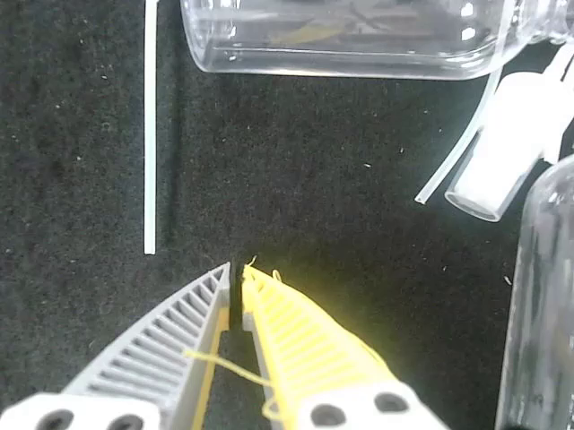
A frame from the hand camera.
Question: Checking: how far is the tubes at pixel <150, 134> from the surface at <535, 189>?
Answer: 13.3 cm

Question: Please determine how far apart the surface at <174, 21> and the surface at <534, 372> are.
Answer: 17.2 cm

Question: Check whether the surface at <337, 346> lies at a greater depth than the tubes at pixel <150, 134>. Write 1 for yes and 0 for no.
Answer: 0

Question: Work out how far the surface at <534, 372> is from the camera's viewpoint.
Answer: 13.7 cm

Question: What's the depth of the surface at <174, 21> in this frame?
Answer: 14.3 cm

